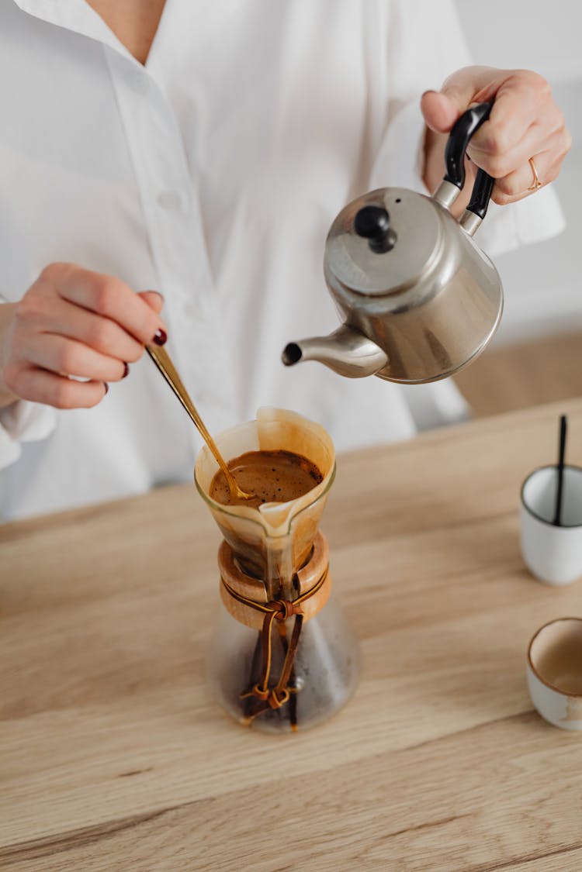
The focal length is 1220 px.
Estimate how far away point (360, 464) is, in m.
1.03
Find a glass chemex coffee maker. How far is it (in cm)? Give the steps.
Pixel: (278, 590)
Edge pixels: (265, 409), (284, 731)
Apparent size = √((284 - 265)² + (731 - 409)²) = 323 px
Real size ≈ 21.2 cm
Depth = focal length · real size / apparent size = 1220 · 21.2 / 323 = 80.1 cm
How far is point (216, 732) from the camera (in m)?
0.84
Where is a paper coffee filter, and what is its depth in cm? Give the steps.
Pixel: (270, 515)
Edge pixels: (258, 573), (282, 410)
Apparent size = √((282 - 258)² + (573 - 410)²) = 165 px
Real size ≈ 10.5 cm
Depth = focal length · real size / apparent size = 1220 · 10.5 / 165 = 77.6 cm
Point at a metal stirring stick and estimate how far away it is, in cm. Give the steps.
Pixel: (193, 413)
Edge pixels: (151, 346), (244, 499)
Apparent size = √((244 - 151)² + (499 - 346)²) = 179 px
Real size ≈ 10.9 cm
Depth = focal length · real size / apparent size = 1220 · 10.9 / 179 = 74.3 cm
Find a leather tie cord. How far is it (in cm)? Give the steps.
Pixel: (268, 619)
Edge pixels: (267, 710), (282, 600)
Apparent size = √((282 - 267)² + (710 - 600)²) = 111 px
Real size ≈ 7.2 cm
Depth = focal length · real size / apparent size = 1220 · 7.2 / 111 = 79.1 cm
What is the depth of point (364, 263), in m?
0.69
